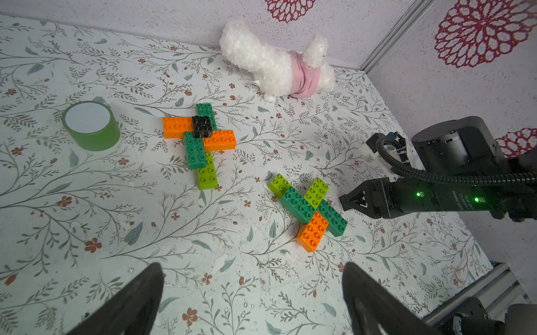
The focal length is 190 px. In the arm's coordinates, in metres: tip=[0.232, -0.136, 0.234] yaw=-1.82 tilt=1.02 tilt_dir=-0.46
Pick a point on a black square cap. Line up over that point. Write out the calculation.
Black square cap: at (200, 126)
Spot straight below the gripper: (207, 277)
Offset right in the image ≈ -0.044 m
Offset up in the image ≈ 0.221 m
Image right, in the arm's axes = (cos(yaw), sin(yaw)) = (cos(-1.82), sin(-1.82)) = (-0.247, -0.969)
Image up, in the arm's axes = (-sin(yaw), cos(yaw)) = (0.969, -0.247)
Move = offset right × image right + offset up × image up = -0.044 × (-0.247, -0.969) + 0.221 × (0.969, -0.247) = (0.225, -0.012) m
New position = tip + move = (0.232, -0.136) + (0.225, -0.012) = (0.457, -0.148) m
Length of the move = √(0.225² + (-0.012)²) = 0.225 m
Lined up before moving (within 0.02 m)? 0.225 ≥ 0.02, so no
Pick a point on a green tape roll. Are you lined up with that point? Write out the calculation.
Green tape roll: at (90, 127)
Spot straight below the gripper: (207, 277)
Offset right in the image ≈ -0.192 m
Offset up in the image ≈ 0.176 m
Image right, in the arm's axes = (cos(yaw), sin(yaw)) = (cos(-1.82), sin(-1.82)) = (-0.247, -0.969)
Image up, in the arm's axes = (-sin(yaw), cos(yaw)) = (0.969, -0.247)
Move = offset right × image right + offset up × image up = -0.192 × (-0.247, -0.969) + 0.176 × (0.969, -0.247) = (0.218, 0.143) m
New position = tip + move = (0.232, -0.136) + (0.218, 0.143) = (0.450, 0.007) m
Length of the move = √(0.218² + 0.143²) = 0.261 m
Lined up (within 0.02 m)? 0.261 ≥ 0.02, so no
